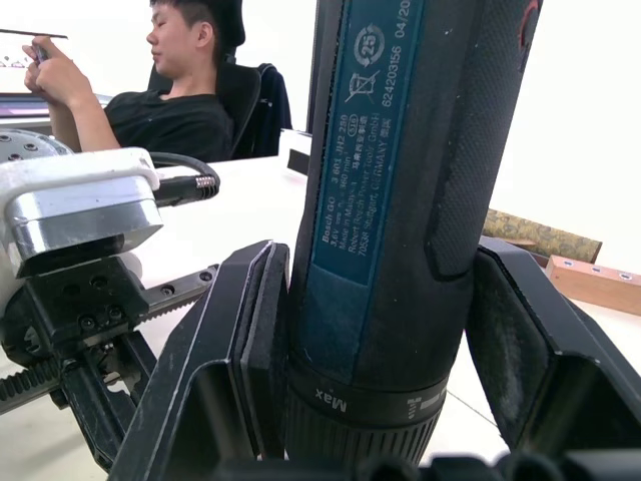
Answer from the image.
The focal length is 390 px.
> Need the camera-distance difference: pixel (60,194) minus pixel (541,449).
4.4 centimeters.
> Estimate the camera's range to pixel (363,244).
6.7 centimeters.
> please estimate depth for pixel (8,179)
10.1 centimeters.
> I want to know how far pixel (60,194) is from pixel (218,299).
6.9 centimeters.
> What distance separates pixel (408,261) from the camera?
6.6 centimeters.
> What's the 3D distance pixel (408,261) to pixel (8,179)?
10.4 centimeters.
> Please report the distance between the lens and pixel (81,208).
10.7 centimeters.
> Is pixel (218,299) less than 10 centimeters away from where the picture was taken? (Y/N)
Y.
